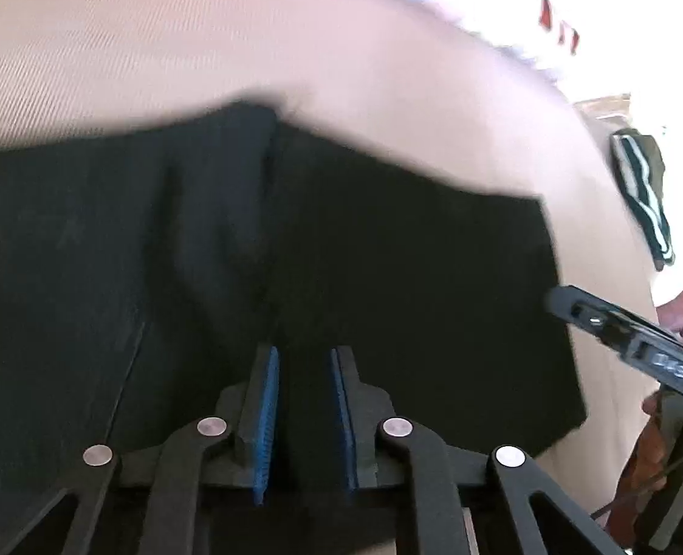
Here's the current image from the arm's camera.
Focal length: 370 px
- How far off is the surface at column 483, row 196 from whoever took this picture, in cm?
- It's 29.4 cm away.
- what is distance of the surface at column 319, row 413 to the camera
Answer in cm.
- That's 16.9 cm.
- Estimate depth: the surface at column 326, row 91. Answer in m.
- It's 0.258 m away.
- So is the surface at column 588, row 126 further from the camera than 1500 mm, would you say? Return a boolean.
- False
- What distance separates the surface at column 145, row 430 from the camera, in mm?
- 133 mm or so.
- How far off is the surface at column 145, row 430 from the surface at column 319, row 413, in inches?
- About 3.1 in, straight-line.
